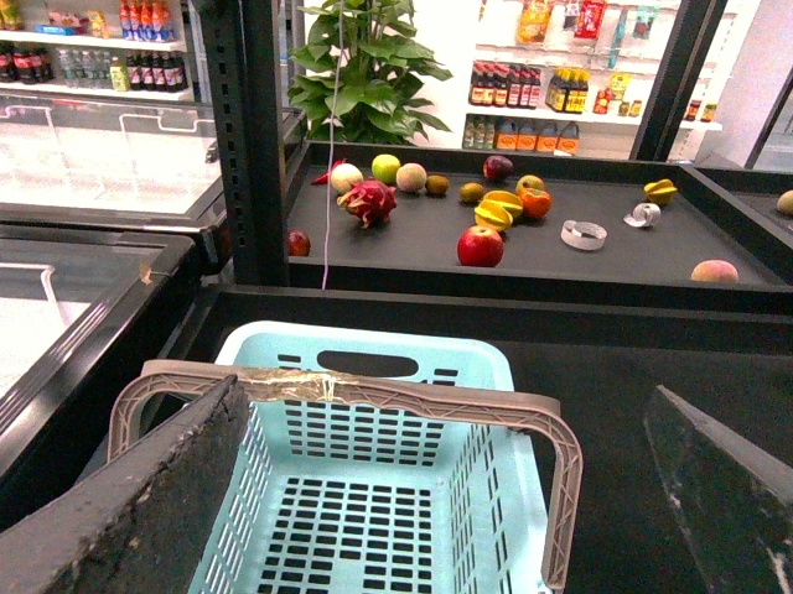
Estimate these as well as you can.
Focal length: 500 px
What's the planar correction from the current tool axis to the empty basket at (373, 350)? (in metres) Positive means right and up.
(-0.034, -0.244)
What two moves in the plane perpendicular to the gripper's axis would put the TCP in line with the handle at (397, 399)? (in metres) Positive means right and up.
(-0.010, -0.126)
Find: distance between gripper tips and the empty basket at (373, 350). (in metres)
0.435
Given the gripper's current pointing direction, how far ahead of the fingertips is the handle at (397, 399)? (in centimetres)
14.3
